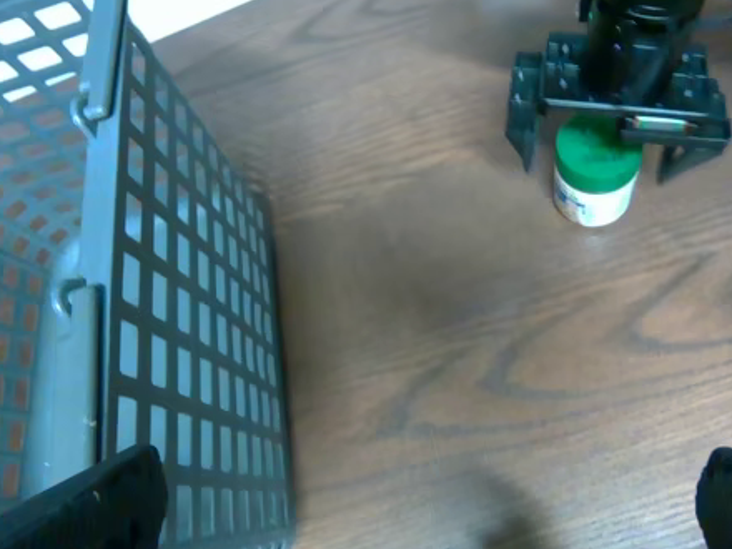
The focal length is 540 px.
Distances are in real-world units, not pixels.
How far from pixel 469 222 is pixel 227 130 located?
0.306m

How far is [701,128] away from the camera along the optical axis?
310 mm

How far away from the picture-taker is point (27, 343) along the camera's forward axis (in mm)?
531

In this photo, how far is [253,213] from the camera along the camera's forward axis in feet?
1.616

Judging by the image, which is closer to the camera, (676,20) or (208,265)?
(676,20)

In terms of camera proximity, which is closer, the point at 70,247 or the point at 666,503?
the point at 666,503

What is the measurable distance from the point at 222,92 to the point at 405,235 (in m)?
0.307

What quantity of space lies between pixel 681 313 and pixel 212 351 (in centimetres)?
35.4

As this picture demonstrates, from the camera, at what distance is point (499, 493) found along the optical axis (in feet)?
1.317

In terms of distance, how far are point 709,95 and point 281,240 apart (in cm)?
38.6

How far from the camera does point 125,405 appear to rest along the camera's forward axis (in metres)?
0.243

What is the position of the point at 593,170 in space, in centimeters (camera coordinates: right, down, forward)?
(16.3, -7.5, 37.1)

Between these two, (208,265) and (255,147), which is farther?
(255,147)

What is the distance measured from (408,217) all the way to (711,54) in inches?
13.25

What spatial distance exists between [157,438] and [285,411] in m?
0.214

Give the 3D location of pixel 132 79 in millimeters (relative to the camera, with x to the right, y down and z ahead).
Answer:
(-131, -111, 326)

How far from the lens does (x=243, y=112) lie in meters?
0.636

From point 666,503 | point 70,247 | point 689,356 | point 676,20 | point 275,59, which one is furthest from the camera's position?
point 275,59

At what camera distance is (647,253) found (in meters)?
0.435

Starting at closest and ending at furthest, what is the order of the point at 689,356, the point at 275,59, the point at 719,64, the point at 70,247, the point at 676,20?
the point at 676,20 → the point at 689,356 → the point at 719,64 → the point at 70,247 → the point at 275,59

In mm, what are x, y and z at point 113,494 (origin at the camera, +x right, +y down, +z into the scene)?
(-38, 33, 86)

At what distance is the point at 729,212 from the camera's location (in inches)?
16.83

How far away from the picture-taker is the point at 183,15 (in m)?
0.717
